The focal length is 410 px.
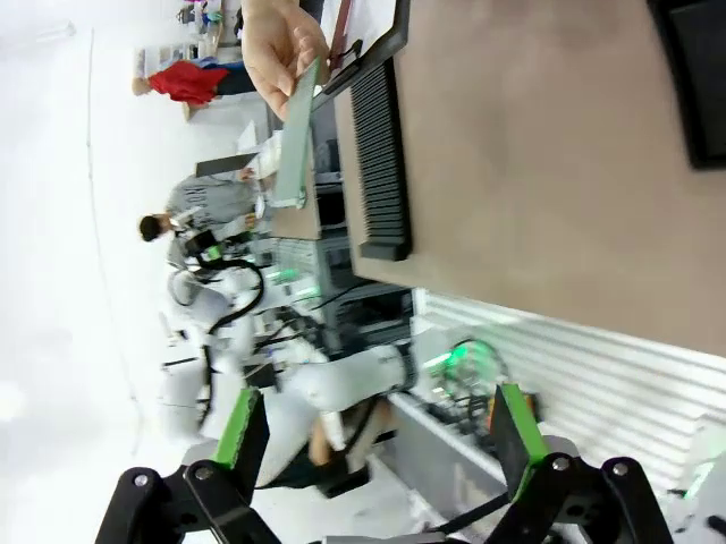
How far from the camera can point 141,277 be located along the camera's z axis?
4379mm

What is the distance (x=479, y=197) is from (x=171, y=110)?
15.555 feet

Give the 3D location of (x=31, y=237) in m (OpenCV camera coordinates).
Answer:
(-3.905, -0.502, 3.625)

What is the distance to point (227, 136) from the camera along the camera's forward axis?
4623 mm

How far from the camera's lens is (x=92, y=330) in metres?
4.181

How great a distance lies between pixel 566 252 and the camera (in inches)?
19.22

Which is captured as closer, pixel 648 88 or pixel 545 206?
pixel 648 88

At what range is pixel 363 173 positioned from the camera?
3.074ft

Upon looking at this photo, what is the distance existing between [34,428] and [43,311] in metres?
1.734

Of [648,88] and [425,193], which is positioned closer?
[648,88]

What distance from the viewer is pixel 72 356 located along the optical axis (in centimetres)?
409.2

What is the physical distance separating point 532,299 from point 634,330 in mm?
173

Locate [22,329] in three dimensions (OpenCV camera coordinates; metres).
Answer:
(-4.180, 0.600, 3.698)

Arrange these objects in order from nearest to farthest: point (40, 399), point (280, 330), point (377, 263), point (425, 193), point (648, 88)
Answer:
point (648, 88)
point (425, 193)
point (377, 263)
point (280, 330)
point (40, 399)

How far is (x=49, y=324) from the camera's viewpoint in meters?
3.891

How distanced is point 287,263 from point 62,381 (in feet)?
12.986

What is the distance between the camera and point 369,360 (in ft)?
3.149

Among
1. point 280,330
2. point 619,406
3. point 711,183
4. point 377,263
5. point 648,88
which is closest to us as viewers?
point 711,183

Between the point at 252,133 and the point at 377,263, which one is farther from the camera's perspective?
the point at 252,133

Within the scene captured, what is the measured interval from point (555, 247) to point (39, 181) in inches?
204.33

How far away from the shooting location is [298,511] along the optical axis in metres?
3.088

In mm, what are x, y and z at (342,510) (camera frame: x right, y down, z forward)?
(-190, 1972, 3105)

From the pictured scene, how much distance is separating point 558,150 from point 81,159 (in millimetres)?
5018
